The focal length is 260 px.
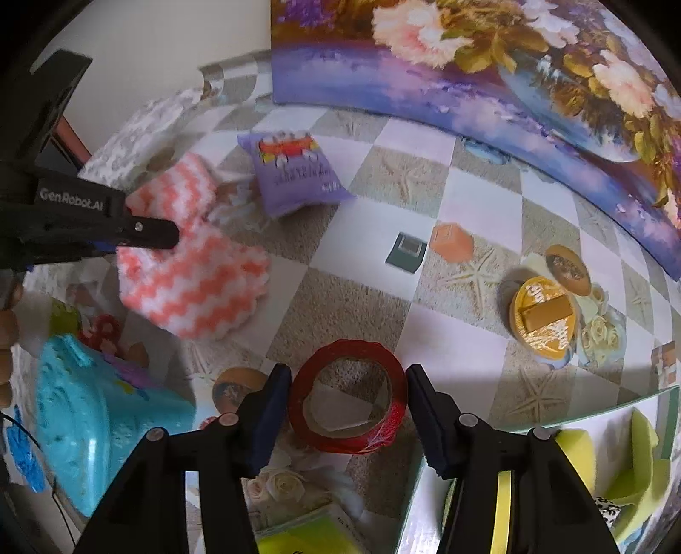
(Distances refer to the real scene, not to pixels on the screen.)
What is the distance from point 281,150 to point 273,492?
216mm

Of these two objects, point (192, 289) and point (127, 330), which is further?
point (127, 330)

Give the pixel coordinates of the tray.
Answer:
(566, 431)

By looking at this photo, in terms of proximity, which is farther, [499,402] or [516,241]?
[516,241]

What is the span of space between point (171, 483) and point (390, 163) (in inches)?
8.87

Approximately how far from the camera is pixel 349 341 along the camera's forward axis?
12.3 cm

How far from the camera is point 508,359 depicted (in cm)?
13.1

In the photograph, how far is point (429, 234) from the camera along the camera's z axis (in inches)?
6.31

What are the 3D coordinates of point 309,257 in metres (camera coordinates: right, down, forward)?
(-0.022, -0.027, 0.161)

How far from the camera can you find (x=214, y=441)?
0.062m

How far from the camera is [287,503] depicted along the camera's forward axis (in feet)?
0.373

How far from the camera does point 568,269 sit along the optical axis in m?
0.144

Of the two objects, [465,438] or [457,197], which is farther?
[457,197]

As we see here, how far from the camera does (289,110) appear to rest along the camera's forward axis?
226mm

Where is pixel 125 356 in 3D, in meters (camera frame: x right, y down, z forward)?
(-0.173, 0.045, 0.148)

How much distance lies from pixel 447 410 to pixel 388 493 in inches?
2.95

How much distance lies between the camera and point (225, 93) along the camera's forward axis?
26.1cm

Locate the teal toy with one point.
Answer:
(90, 422)

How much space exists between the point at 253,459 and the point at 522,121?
0.290 meters
